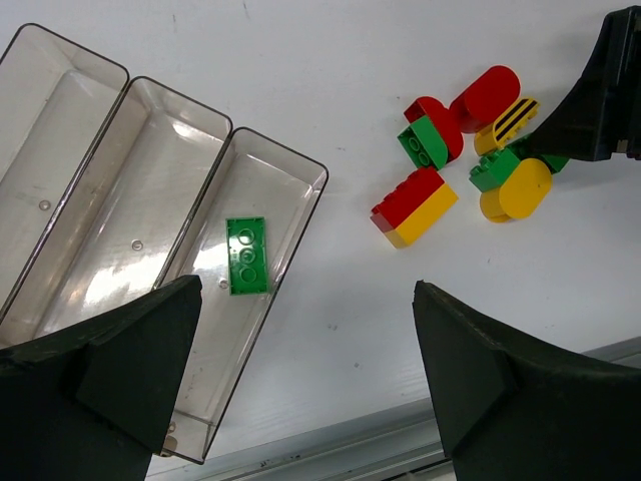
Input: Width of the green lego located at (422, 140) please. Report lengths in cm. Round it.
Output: About 4 centimetres
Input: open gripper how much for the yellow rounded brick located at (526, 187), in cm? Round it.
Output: About 4 centimetres
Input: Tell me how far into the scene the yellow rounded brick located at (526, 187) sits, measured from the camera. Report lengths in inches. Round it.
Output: About 14 inches
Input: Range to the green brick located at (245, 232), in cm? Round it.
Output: About 33 centimetres
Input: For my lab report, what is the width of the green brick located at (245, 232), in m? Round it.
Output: About 0.03 metres
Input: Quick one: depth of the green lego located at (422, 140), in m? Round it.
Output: About 0.34 metres
